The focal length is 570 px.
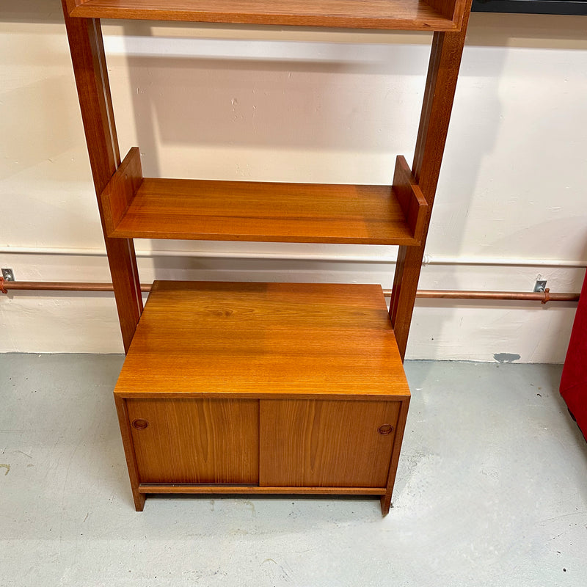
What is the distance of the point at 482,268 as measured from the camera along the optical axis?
93.2 inches

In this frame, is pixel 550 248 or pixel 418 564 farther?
pixel 550 248

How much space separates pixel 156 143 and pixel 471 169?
1.16 metres

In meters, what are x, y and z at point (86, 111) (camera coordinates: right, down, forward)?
(-0.54, -0.48, 1.51)

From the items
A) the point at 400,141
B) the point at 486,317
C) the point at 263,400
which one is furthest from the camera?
the point at 486,317

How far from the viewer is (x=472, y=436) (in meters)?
2.26

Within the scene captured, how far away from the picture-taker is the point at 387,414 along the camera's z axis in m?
1.76

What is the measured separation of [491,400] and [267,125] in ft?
4.79

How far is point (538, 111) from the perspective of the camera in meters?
2.03

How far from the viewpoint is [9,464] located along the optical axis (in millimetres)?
2082

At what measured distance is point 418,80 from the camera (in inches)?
77.0

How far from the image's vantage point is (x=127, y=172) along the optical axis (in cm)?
171

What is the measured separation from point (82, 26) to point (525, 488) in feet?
6.65

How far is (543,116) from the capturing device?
204 centimetres

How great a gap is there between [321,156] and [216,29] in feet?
1.81

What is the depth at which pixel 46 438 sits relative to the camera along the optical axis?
86.0 inches

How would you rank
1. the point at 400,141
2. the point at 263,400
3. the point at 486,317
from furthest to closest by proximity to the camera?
the point at 486,317 > the point at 400,141 > the point at 263,400

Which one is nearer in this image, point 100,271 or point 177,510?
point 177,510

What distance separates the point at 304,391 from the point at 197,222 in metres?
0.58

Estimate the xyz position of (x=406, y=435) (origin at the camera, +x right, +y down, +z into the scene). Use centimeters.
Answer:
(44, 56, 227)

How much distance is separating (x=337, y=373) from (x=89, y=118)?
39.7 inches

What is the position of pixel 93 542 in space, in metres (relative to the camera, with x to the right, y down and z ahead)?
(-0.64, 0.80, 1.85)
